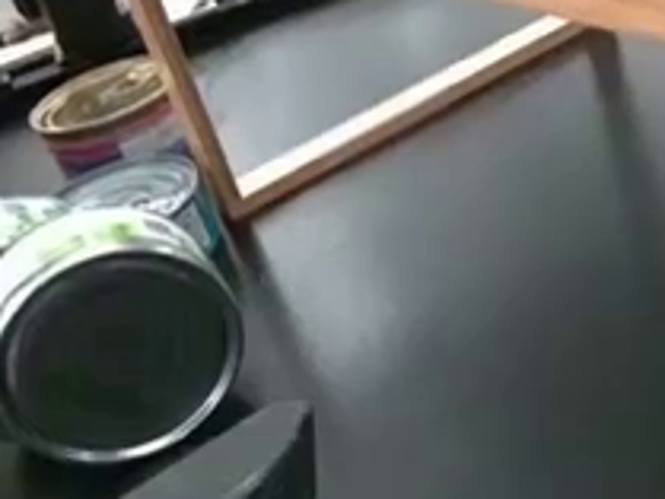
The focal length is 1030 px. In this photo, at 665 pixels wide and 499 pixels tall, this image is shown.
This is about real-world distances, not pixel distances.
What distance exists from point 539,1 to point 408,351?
0.666ft

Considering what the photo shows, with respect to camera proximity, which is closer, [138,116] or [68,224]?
[68,224]

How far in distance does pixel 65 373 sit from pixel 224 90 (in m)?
0.351

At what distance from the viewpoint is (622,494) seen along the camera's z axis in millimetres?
293

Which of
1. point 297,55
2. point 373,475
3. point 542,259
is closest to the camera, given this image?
point 373,475

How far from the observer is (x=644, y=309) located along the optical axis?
361 mm

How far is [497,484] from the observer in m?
0.311

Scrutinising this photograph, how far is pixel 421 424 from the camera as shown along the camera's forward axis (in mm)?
346

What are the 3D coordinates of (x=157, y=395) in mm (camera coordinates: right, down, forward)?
(-59, 51, 365)

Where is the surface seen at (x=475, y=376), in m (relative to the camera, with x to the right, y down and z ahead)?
(0.051, 0.045, 0.358)

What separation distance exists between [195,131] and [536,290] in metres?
0.183

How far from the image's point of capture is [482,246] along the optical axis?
1.402 feet

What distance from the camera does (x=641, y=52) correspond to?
54.1cm

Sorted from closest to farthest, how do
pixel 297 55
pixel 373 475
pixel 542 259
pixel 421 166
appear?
1. pixel 373 475
2. pixel 542 259
3. pixel 421 166
4. pixel 297 55

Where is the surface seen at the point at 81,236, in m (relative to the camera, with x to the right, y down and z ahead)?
(-0.080, -0.004, 0.347)

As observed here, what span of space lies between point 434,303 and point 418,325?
0.047 ft

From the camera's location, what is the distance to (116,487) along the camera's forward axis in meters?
0.365

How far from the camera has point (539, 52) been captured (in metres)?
0.576

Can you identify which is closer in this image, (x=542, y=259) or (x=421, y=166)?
(x=542, y=259)

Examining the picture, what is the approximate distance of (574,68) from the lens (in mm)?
546

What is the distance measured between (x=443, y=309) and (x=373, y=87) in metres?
0.236

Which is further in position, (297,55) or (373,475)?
(297,55)

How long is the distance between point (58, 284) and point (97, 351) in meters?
0.028
